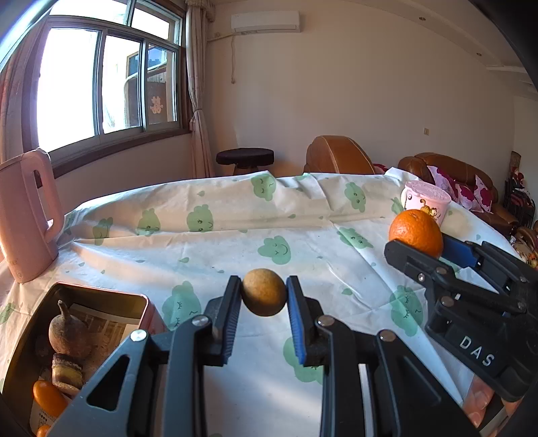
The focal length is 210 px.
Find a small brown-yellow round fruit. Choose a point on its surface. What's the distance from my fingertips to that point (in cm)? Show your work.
Where the fingertips would meet: at (262, 283), depth ≈ 13.1 cm
Small brown-yellow round fruit: at (264, 293), depth ≈ 10.3 cm
Ahead = object depth - fingertip depth = 10.3 - 13.1 = -2.8 cm
Right of the fingertips ≈ 0.1 cm
Down from the fingertips ≈ -0.2 cm
Total distance = √(ahead² + right² + down²) = √((-2.8)² + 0.1² + (-0.2)²) = 2.8 cm
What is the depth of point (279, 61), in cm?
174.4
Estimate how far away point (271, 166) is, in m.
2.400
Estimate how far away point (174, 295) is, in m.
0.199
